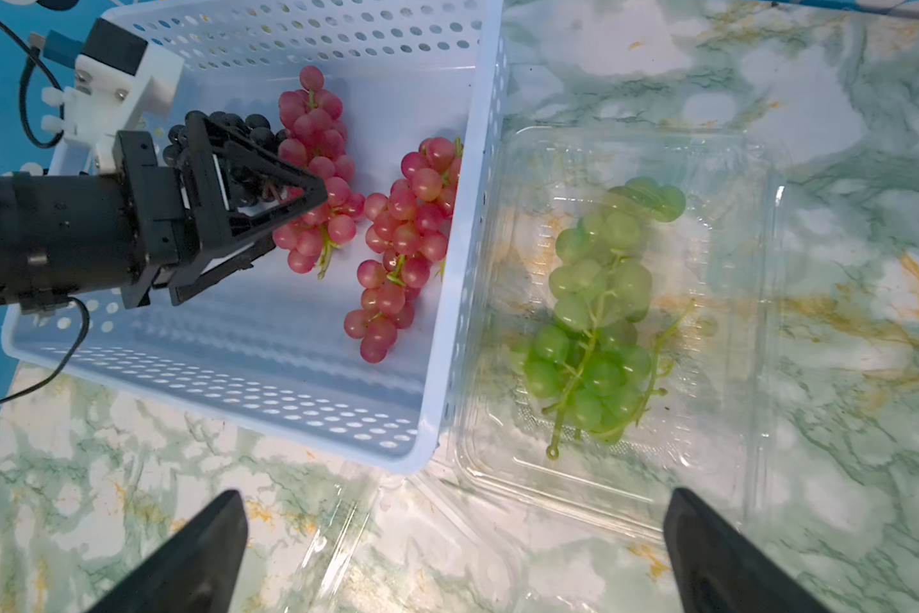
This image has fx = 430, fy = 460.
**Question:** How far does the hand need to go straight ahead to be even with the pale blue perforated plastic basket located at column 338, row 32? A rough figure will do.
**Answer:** about 0.28 m

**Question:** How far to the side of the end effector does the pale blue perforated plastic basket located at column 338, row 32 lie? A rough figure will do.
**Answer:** 0.08 m left

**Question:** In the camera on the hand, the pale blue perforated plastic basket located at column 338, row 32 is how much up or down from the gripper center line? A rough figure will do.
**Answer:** 0.09 m up

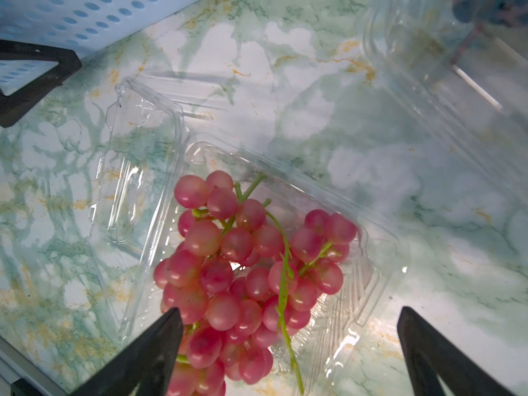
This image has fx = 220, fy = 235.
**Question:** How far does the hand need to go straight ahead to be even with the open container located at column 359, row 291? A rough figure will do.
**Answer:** about 0.05 m

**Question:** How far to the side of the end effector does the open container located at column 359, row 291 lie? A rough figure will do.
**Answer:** 0.05 m right

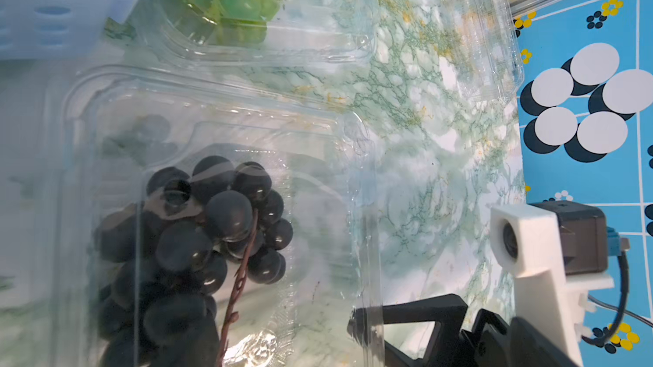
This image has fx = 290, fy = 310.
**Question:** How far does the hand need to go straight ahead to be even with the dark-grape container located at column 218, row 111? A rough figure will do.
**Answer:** about 0.11 m

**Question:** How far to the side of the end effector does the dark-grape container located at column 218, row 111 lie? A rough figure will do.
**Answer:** 0.08 m left

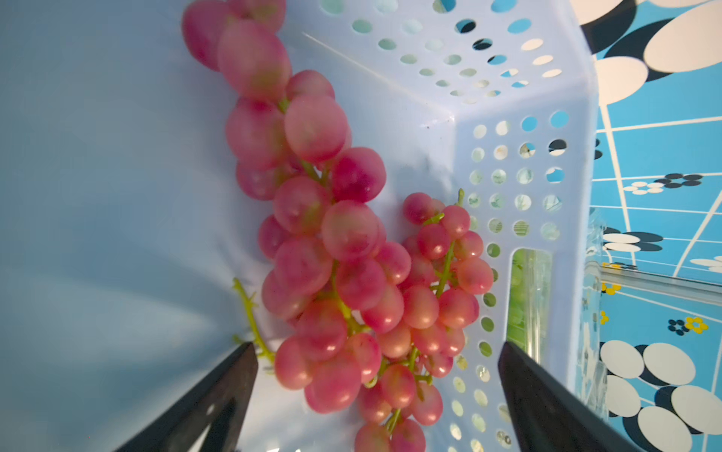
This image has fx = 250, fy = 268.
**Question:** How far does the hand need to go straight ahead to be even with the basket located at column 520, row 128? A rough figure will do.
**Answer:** about 0.11 m

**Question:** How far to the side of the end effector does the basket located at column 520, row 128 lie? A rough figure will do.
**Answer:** 0.09 m right

